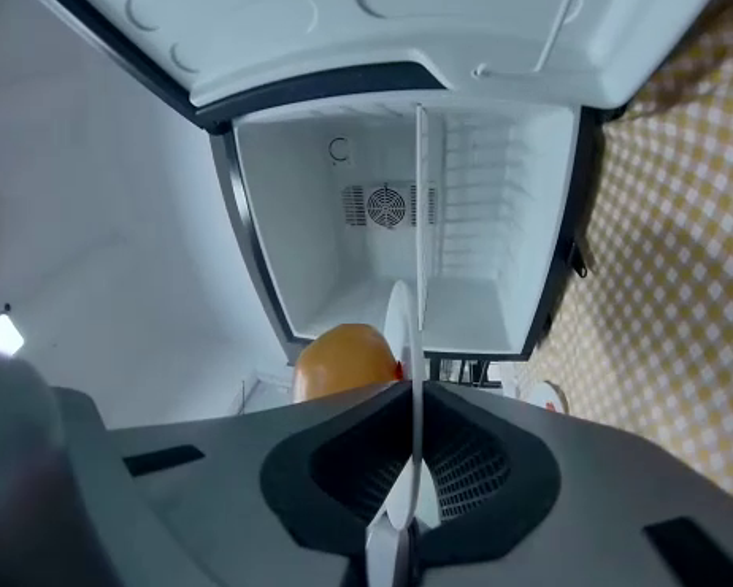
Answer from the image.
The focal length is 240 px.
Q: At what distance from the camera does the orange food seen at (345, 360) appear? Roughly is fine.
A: 13 cm.
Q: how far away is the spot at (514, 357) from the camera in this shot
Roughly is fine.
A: 37 cm.
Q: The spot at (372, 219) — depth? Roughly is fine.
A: 51 cm.
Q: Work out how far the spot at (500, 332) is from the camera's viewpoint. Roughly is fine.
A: 39 cm.
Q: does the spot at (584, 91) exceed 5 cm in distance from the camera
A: Yes.
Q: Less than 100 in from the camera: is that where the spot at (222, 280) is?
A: Yes.
